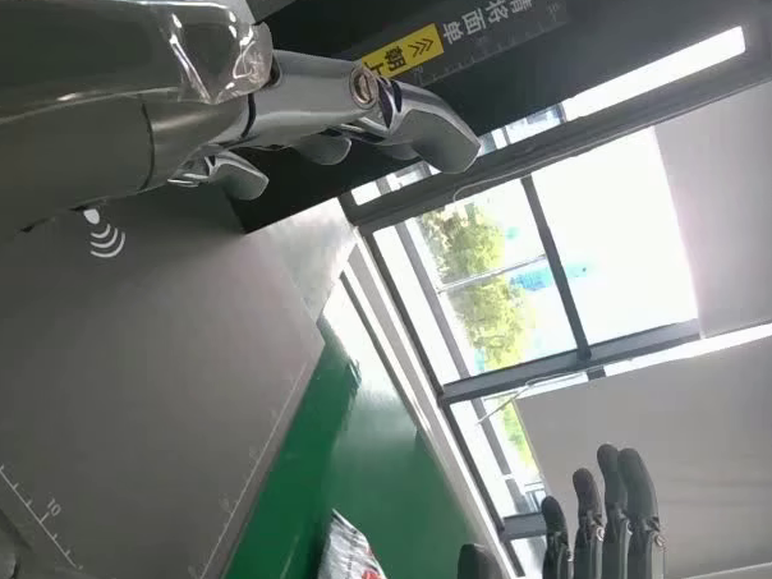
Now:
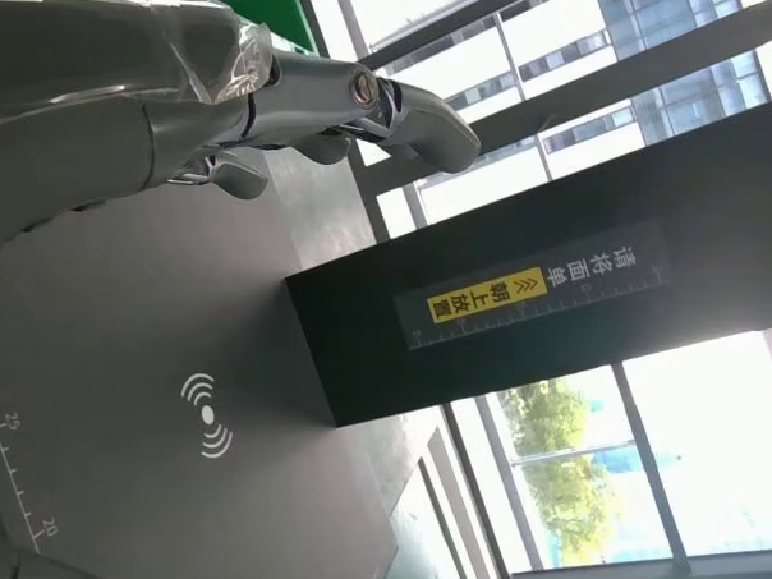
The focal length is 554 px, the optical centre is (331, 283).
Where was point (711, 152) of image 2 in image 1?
out of view
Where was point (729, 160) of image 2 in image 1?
out of view
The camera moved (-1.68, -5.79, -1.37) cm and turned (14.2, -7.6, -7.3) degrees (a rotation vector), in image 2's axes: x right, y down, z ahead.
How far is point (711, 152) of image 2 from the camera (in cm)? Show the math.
Match in image 1: out of view, so can't triangulate
Estimated depth ≈ 36.4 cm
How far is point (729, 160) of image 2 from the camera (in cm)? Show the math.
Match in image 1: out of view, so can't triangulate
Estimated depth ≈ 36.1 cm
